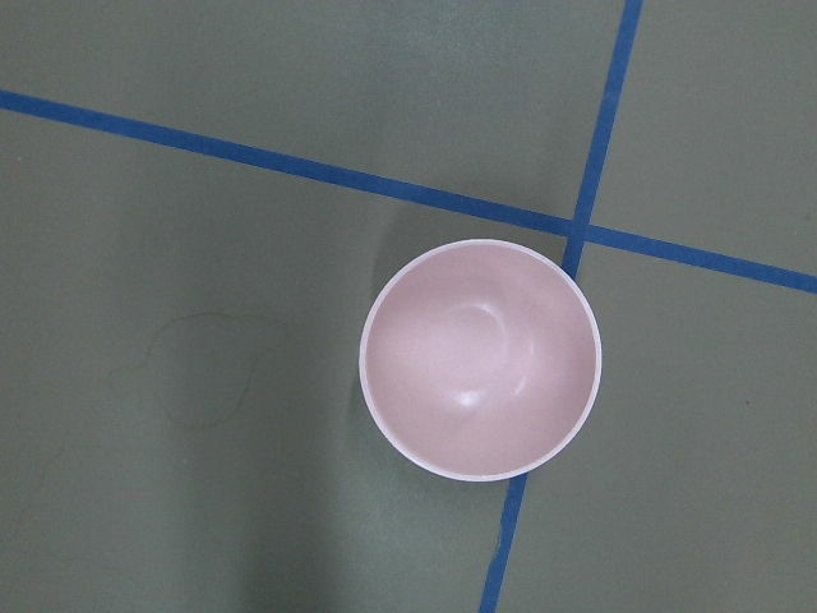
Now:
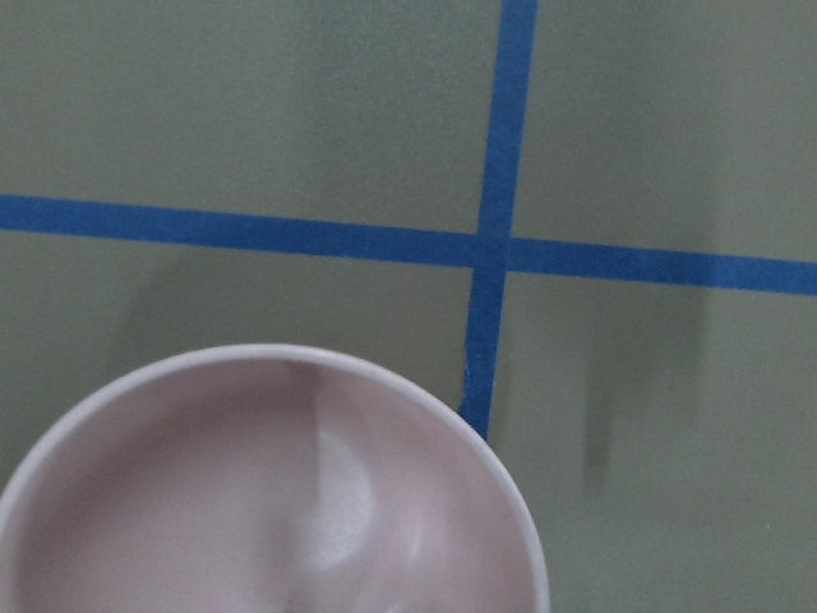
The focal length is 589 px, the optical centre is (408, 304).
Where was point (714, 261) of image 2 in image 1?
[690, 251]
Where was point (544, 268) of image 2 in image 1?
[603, 243]
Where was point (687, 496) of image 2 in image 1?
[663, 375]
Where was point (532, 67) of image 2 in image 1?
[610, 142]
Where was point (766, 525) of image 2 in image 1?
[704, 398]
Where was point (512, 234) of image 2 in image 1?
[589, 222]
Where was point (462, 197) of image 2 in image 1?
[567, 201]
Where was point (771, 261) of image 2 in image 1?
[719, 255]
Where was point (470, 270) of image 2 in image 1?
[566, 238]
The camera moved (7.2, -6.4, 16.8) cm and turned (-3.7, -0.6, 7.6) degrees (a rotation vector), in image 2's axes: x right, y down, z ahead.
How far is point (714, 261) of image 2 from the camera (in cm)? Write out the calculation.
Same point in image 1: (690, 251)
Lens distortion: small
With the camera's turn undone = (690, 251) rotated by (3.7, 0.6, -7.6) degrees = (688, 174)
Shift in y = 174 - 261 = -87 px
Pixels from centre = 174 - 304 = -130 px
Depth = (focal length × move down - pixels from centre × move ahead) / shift = (589 × (-6.4) - (-130) × 16.8) / (-87) = (-3769.6 - (-2184)) / (-87) = -1585.6 / (-87) = 18.2 cm
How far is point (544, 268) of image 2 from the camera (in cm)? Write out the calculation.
Same point in image 1: (603, 243)
Lens distortion: small
With the camera's turn undone = (603, 243) rotated by (3.7, 0.6, -7.6) degrees = (599, 178)
Shift in y = 178 - 268 = -90 px
Pixels from centre = 178 - 304 = -126 px
Depth = (focal length × move down - pixels from centre × move ahead) / shift = (589 × (-6.4) - (-126) × 16.8) / (-90) = (-3769.6 - (-2116.8)) / (-90) = -1652.8 / (-90) = 18.4 cm
